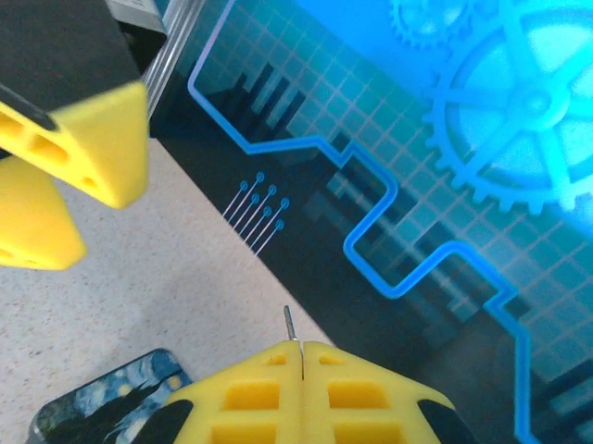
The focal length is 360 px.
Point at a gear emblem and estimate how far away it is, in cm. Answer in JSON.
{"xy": [424, 23], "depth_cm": 52.9}
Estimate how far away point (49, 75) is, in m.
0.10
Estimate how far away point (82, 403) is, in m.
0.30
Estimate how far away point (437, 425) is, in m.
0.06
